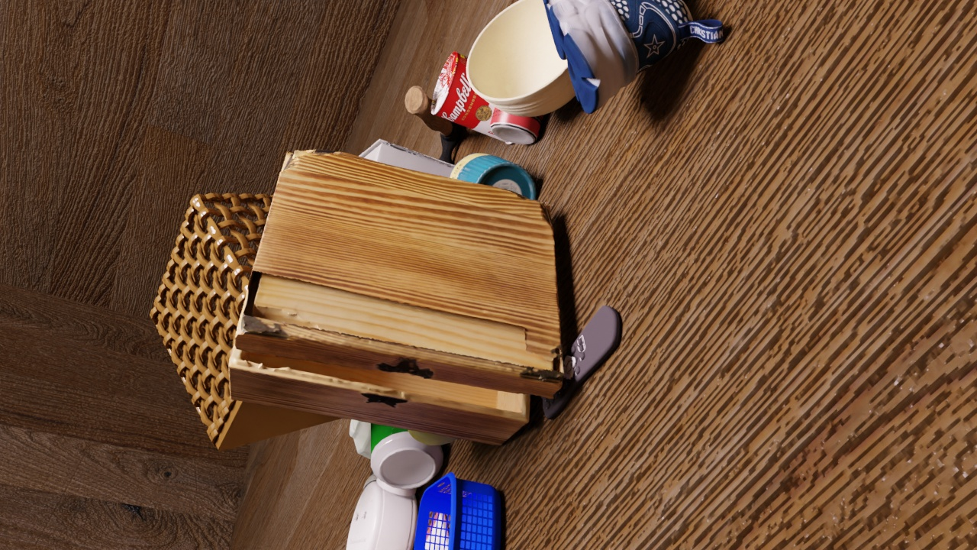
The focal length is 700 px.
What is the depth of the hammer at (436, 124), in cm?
107.8
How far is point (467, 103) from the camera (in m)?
0.896
